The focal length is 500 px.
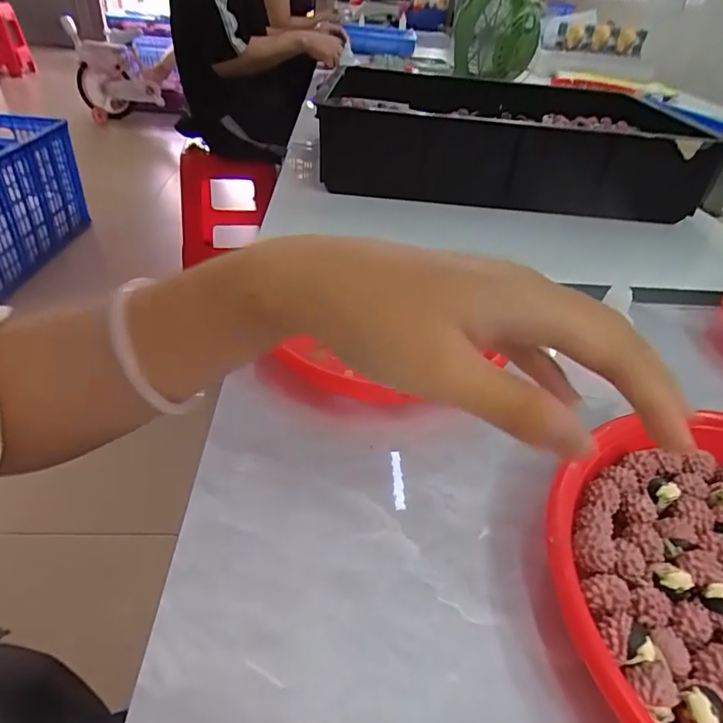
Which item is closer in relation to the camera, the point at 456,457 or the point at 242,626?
the point at 242,626

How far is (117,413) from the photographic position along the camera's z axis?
0.245m

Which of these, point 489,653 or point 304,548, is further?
point 304,548

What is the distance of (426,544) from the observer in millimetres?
255

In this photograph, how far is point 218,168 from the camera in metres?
1.843

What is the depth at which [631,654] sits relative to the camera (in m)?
0.199

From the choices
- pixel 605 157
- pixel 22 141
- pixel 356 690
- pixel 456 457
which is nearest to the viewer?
pixel 356 690

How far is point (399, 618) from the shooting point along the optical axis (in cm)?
22.5

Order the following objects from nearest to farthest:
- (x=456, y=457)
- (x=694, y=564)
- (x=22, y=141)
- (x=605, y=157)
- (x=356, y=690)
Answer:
1. (x=356, y=690)
2. (x=694, y=564)
3. (x=456, y=457)
4. (x=605, y=157)
5. (x=22, y=141)

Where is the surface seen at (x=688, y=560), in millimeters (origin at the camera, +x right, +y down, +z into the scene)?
(157, 96, 239)

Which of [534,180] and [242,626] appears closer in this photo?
[242,626]

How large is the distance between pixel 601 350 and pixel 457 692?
0.150 metres

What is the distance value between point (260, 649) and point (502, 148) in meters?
0.542

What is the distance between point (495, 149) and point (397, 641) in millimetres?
521

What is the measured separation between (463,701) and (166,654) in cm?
12.2

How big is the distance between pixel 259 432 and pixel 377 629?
131 millimetres

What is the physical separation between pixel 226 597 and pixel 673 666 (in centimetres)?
18.9

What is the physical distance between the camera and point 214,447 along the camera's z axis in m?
0.295

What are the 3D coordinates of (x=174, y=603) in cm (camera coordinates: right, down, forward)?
(-8.3, 10.7, 22.5)

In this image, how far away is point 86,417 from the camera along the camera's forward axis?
9.69 inches

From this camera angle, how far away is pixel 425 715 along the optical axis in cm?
19.8

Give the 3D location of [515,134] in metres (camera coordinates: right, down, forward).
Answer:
(0.169, -0.248, 0.539)

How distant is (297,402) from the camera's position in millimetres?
325
